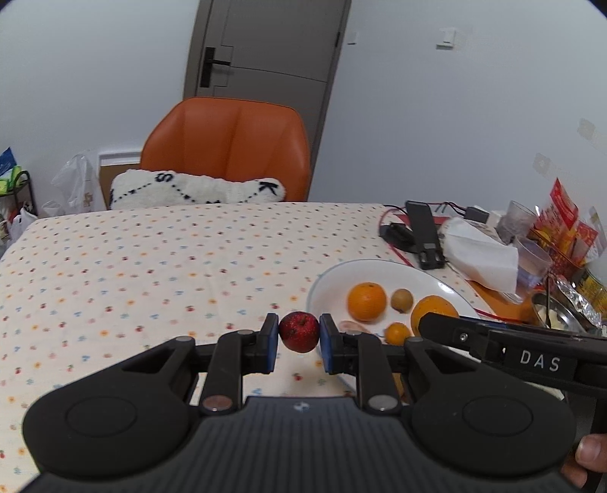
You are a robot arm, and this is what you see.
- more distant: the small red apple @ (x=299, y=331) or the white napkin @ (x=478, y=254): the white napkin
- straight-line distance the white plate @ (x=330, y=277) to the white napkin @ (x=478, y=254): 27.8 cm
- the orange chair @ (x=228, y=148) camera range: 73.7 cm
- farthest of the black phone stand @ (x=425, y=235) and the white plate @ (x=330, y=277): the black phone stand
